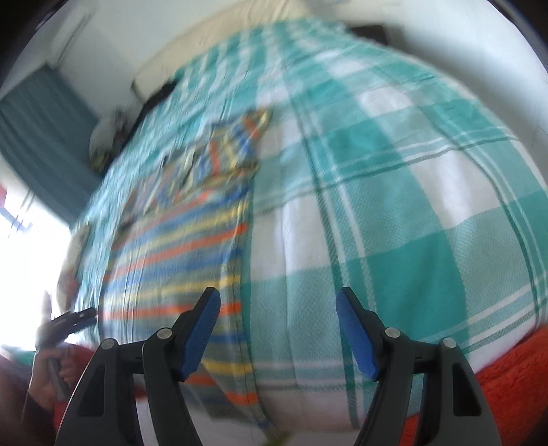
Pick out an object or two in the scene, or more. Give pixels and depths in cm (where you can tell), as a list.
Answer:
- teal-and-white checked bedspread (394,206): 15.6 cm
- bright window (21,257)
- teal curtain (41,137)
- white wall (137,41)

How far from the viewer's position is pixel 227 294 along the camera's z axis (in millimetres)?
180

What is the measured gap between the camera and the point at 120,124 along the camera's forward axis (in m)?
1.556

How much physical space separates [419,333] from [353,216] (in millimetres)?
107

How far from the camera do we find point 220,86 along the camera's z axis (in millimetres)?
772

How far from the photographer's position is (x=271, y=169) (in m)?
0.249

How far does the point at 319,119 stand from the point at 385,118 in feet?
0.309

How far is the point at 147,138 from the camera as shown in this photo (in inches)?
37.98

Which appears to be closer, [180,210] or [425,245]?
[425,245]

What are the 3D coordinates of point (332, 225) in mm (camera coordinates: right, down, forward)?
(46, -9, 174)

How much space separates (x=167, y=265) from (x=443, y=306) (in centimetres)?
28.5

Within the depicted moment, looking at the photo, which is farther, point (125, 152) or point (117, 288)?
point (125, 152)

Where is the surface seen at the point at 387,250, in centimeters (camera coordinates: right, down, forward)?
(8.2, 1.1, 14.3)

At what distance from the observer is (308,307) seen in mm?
150

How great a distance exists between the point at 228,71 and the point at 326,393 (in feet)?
4.469

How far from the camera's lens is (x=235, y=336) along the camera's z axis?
15.8 centimetres

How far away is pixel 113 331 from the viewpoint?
243mm
